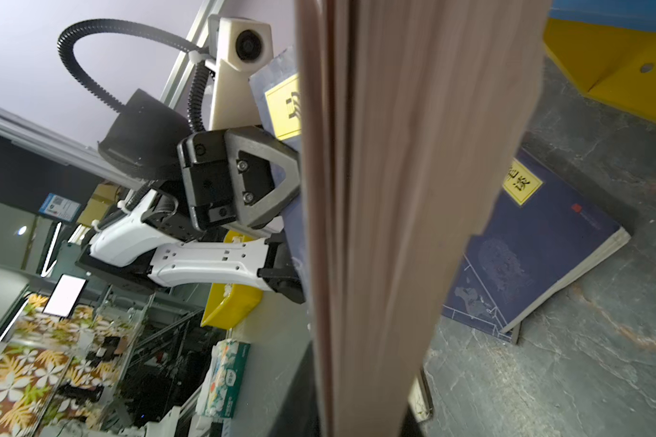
Q: If the gripper is at the image centre, which way, left or right, must it move in the image to reach the book at [547, 236]? Return JSON.
A: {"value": "right"}
Q: If the arm drove the camera straight at either of the yellow label at [283, 97] or the book at [547, 236] at the same speed, which would leave more time to stop before impact? Return JSON.
A: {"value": "the book"}
Q: From this camera angle, which side of the book at [547, 236] should you avoid searching to find the yellow label at [283, 97]: right or left? Return JSON.
A: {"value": "right"}
Q: If the two objects were slid sideways until they lined up along the camera's line of sight, which would block the other from view, the book at [547, 236] or the yellow label at [283, 97]? Return JSON.
A: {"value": "the yellow label"}
